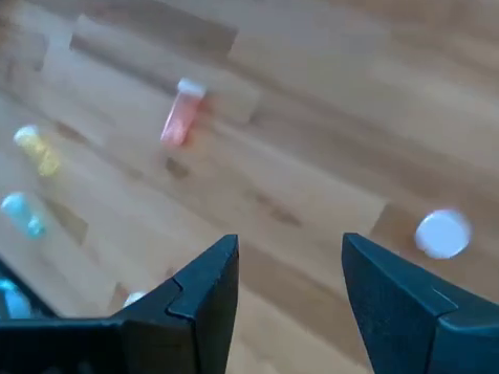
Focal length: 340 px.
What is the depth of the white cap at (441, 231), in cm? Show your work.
True size ~ 2.7 cm
Opposite edges: (426, 217), (461, 251)
Size in the image = sqrt((461 - 426)**2 + (251 - 217)**2) = 49 px
Depth = focal length * true size / size in the image = 340 * 2.7 / 49 = 18.7 cm
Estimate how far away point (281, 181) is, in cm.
30.7
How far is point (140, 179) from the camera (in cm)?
37.6
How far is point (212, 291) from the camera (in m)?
0.07
